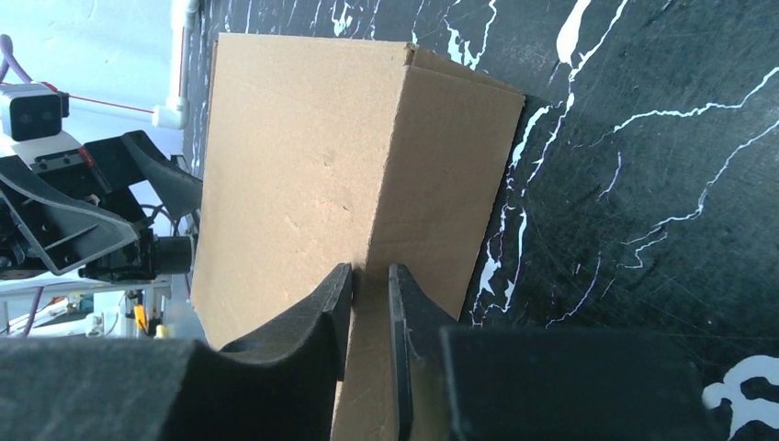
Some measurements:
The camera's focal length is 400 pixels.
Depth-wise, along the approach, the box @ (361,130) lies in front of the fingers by 35 mm.
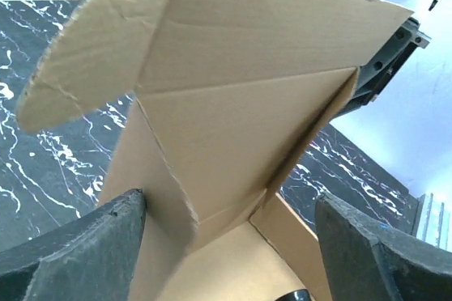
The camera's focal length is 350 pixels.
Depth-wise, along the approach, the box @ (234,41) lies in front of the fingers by 40 mm.
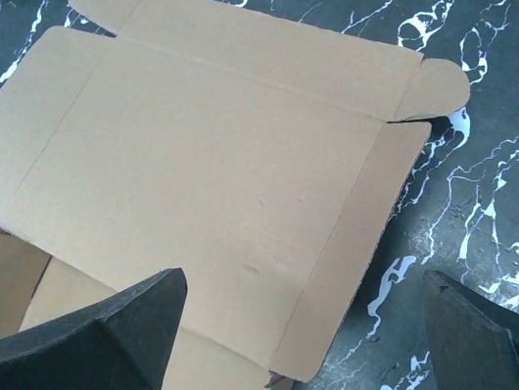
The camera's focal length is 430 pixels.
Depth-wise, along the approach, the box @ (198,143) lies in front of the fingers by 165 mm.
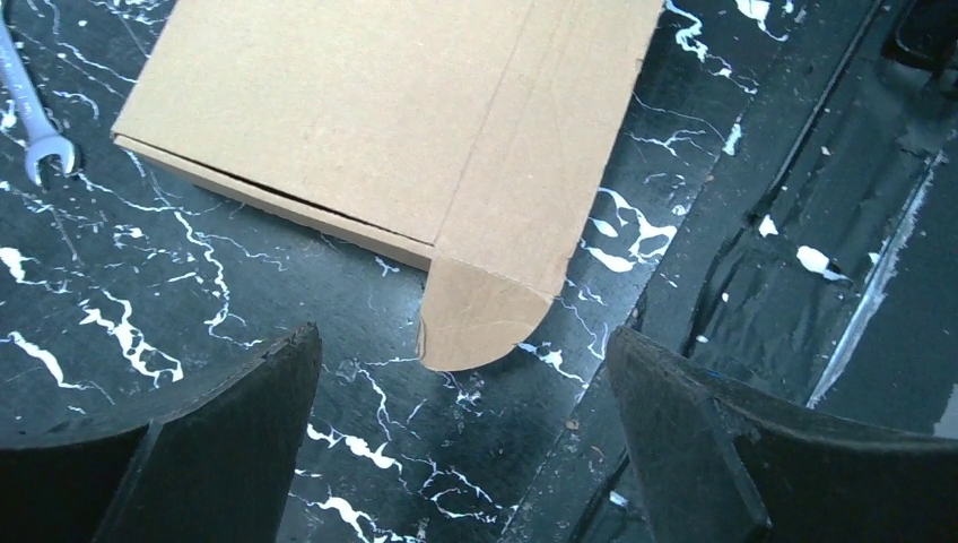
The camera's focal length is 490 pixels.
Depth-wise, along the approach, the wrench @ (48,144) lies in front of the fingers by 185 mm.
